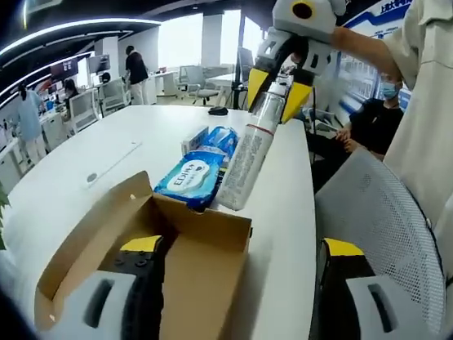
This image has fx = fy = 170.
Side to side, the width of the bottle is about 2.7cm.
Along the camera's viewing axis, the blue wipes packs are 34.1cm out.
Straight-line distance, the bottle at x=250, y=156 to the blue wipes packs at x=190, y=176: 22.0cm.
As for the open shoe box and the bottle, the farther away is the open shoe box.
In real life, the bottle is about 12.1cm long.
